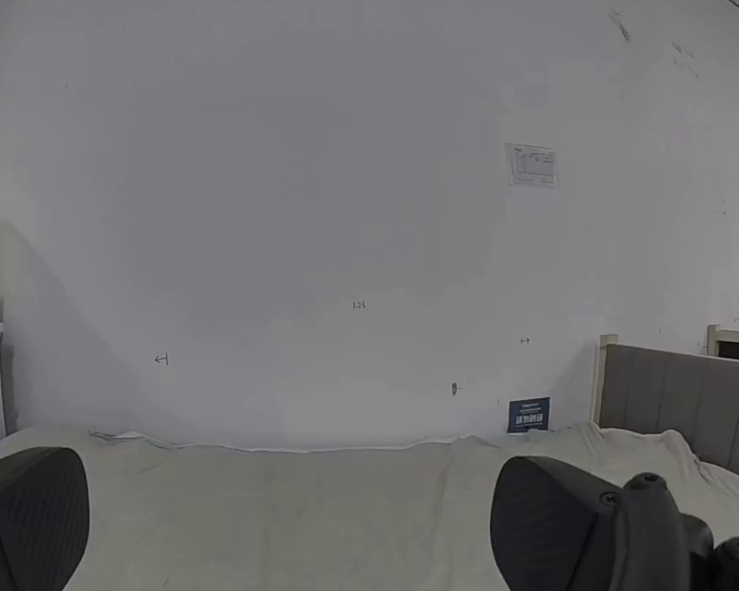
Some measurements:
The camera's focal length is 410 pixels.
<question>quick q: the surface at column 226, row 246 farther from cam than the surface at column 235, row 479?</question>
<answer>yes</answer>
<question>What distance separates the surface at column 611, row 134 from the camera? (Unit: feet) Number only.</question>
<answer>5.0</answer>
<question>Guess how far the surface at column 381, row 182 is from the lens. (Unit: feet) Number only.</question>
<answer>4.4</answer>
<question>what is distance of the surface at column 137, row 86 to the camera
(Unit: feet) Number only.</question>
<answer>3.9</answer>
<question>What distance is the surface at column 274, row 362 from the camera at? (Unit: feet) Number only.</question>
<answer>4.2</answer>
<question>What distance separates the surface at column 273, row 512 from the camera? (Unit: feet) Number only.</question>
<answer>2.6</answer>
